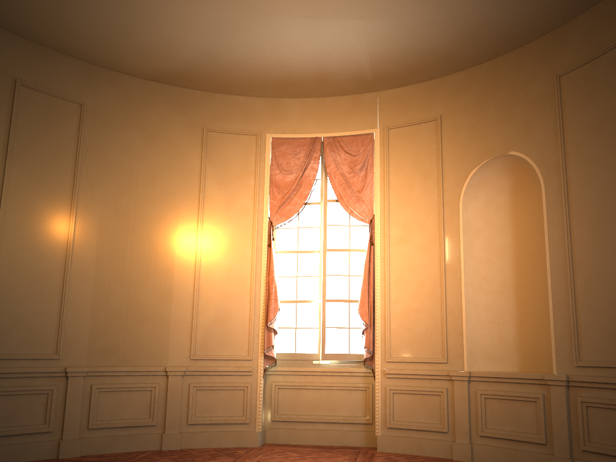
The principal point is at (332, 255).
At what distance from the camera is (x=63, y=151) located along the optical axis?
226 inches

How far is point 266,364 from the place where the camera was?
627 cm

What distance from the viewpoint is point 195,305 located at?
6.19m

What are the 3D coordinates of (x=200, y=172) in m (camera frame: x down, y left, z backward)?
(-1.01, 1.60, -6.48)

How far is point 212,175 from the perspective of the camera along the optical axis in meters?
6.52

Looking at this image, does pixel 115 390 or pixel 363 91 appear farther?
pixel 363 91

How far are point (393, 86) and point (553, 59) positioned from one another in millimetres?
1887

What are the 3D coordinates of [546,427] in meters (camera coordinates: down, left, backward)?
(1.58, -1.97, -4.92)

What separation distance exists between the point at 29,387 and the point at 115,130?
9.55ft

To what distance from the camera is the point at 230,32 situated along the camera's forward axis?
5.44 meters

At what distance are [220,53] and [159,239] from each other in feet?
7.21

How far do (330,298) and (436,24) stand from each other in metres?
3.20

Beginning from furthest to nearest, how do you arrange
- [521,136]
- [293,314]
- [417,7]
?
[293,314] > [521,136] > [417,7]

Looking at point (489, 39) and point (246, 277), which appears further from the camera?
point (246, 277)

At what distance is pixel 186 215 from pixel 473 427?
3.98m

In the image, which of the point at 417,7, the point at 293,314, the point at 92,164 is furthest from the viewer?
the point at 293,314

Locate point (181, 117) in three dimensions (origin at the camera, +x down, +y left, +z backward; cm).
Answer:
(-169, 185, -651)

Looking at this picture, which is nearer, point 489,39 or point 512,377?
point 512,377

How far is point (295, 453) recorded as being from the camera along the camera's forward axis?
5.67 metres

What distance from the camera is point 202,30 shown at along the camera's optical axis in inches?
213

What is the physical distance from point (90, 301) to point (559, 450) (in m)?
4.87

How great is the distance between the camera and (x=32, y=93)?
18.3 ft

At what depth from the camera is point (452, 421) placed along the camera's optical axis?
219 inches
